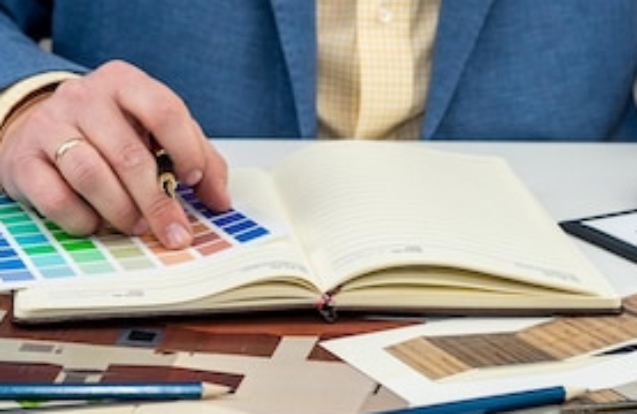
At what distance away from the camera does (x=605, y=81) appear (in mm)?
1353

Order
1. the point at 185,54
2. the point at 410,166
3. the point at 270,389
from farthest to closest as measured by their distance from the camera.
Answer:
the point at 185,54 > the point at 410,166 > the point at 270,389

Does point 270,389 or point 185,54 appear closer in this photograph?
point 270,389

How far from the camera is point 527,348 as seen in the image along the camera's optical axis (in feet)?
2.58

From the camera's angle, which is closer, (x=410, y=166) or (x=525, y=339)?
(x=525, y=339)

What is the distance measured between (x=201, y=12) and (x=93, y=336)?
0.55 metres

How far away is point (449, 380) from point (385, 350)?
0.15 ft

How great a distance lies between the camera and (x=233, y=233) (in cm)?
90

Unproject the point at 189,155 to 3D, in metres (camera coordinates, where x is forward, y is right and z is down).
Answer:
(0.91, -0.07, -0.03)

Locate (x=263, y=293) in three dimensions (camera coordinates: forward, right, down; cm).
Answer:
(82, -3, 4)

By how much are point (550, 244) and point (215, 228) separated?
19 cm

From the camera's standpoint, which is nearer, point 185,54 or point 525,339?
point 525,339

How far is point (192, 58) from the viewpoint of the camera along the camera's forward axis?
51.0 inches

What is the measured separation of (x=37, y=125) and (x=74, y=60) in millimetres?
401

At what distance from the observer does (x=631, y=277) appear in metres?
0.91

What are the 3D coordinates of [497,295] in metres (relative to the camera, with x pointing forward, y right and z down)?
(0.84, 0.09, 0.05)

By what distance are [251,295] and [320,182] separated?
0.18 m

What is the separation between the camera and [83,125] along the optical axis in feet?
3.01

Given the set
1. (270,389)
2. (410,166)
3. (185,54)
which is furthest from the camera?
(185,54)

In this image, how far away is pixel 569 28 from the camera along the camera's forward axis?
1323mm

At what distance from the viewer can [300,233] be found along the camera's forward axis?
3.00ft

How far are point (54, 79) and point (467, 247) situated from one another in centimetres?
32

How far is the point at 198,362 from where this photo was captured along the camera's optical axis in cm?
76
